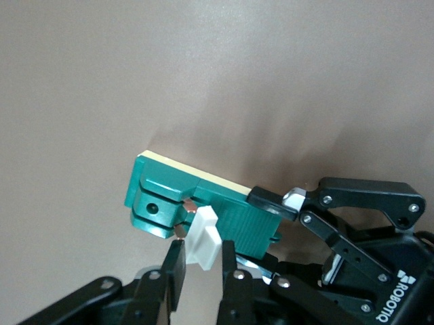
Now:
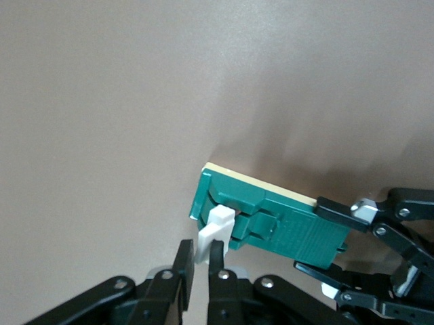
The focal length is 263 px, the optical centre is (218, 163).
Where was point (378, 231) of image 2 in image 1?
[304, 219]
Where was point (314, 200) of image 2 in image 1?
[249, 189]
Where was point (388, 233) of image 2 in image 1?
[314, 221]
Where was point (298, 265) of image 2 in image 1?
hidden
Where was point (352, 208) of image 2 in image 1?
[284, 197]
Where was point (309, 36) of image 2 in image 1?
[243, 24]
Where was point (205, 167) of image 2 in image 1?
[141, 154]
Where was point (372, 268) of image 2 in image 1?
[309, 259]
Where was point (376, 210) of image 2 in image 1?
[304, 198]
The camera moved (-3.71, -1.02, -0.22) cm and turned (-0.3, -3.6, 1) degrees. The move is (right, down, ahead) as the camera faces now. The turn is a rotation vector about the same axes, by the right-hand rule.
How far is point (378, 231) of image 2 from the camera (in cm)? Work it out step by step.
In image 1: (304, 219)
Lens distortion: small
Corrected for the turn = (304, 219) rotated by (0.3, 3.6, -1) degrees = (324, 217)
Disparity in x = 324 - 378 = -54 px
Pixels from centre = 324 - 218 = 106 px
Depth = (focal length * move right - pixels from centre * move ahead) / disparity = (263 * (-3.71) - 106 * (-0.22)) / (-54) = (-975.73 - (-23.32)) / (-54) = -952.41 / (-54) = 17.6 cm
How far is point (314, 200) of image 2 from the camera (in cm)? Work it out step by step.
In image 1: (249, 189)
Lens distortion: small
Corrected for the turn = (249, 189) rotated by (0.3, 3.6, -1) degrees = (266, 187)
Disparity in x = 266 - 314 = -48 px
Pixels from centre = 266 - 218 = 48 px
Depth = (focal length * move right - pixels from centre * move ahead) / disparity = (263 * (-3.71) - 48 * (-0.22)) / (-48) = (-975.73 - (-10.56)) / (-48) = -965.17 / (-48) = 20.1 cm
